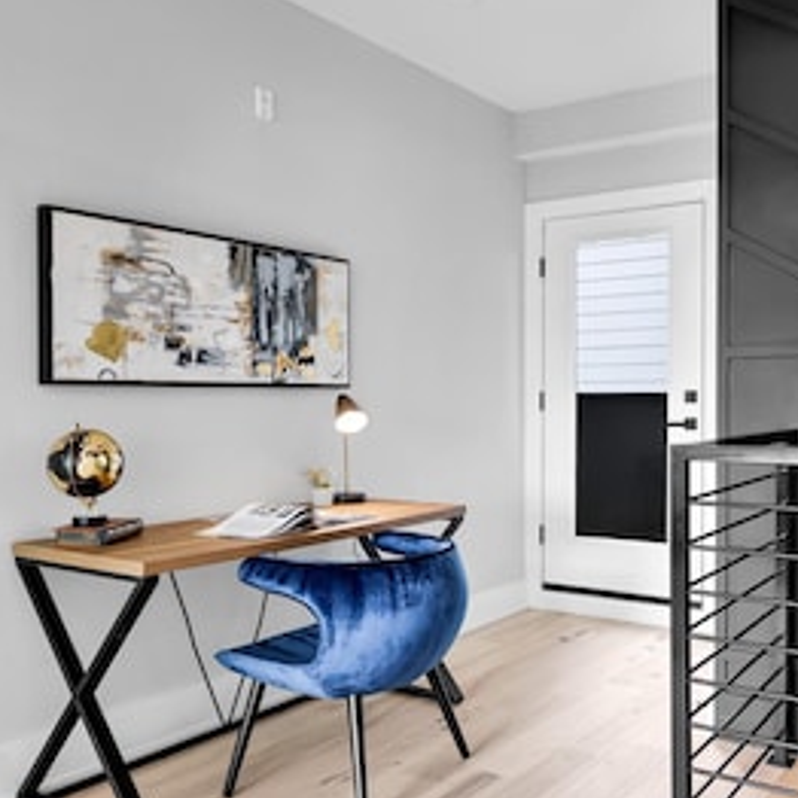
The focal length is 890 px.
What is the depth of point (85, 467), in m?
2.39
